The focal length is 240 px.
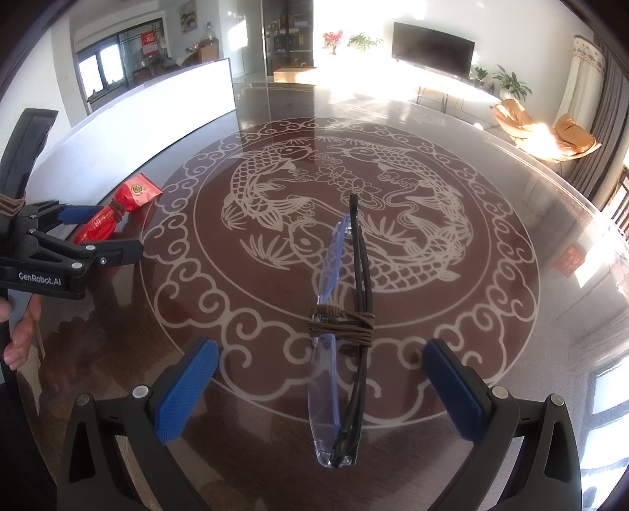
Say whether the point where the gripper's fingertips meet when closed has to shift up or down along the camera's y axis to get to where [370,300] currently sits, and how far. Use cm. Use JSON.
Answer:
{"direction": "up", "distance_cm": 2.0}

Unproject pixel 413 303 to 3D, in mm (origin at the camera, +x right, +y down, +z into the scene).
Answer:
(53, 19, 128)

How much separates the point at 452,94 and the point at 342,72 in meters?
1.27

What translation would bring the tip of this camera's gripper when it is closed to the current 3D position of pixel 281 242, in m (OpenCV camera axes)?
(-0.025, -0.054, 0.024)

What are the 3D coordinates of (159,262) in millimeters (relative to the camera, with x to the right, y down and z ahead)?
(-113, -5, 144)

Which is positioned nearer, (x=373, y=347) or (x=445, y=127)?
(x=373, y=347)

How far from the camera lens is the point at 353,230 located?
14.9 cm

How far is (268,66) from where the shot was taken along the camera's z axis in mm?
2457

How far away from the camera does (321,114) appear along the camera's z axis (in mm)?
298

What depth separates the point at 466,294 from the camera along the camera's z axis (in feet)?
0.43

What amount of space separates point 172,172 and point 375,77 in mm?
2787

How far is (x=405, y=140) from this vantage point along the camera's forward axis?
0.25 metres

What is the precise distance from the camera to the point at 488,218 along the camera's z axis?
0.17 metres

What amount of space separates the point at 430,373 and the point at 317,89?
52.5 centimetres

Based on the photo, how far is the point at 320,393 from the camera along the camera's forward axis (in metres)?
0.10

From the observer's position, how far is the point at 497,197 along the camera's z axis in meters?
0.19

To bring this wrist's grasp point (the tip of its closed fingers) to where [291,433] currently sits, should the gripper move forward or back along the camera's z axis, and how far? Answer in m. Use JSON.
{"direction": "back", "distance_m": 0.039}

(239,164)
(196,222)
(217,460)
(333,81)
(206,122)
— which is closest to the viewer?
(217,460)

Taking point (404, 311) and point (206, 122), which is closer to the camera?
point (404, 311)

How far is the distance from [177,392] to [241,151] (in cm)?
23.9

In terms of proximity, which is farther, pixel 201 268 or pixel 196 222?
pixel 196 222

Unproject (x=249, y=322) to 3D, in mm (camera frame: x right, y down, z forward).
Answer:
(-36, 27, 122)

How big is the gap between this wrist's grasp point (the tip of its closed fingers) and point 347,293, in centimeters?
2.8

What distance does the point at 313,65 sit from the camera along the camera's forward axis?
2.21 m

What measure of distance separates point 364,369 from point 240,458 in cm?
7.3

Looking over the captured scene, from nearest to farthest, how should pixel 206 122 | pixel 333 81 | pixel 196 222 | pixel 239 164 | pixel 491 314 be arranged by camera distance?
pixel 491 314 → pixel 196 222 → pixel 239 164 → pixel 206 122 → pixel 333 81

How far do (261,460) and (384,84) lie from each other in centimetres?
293.5
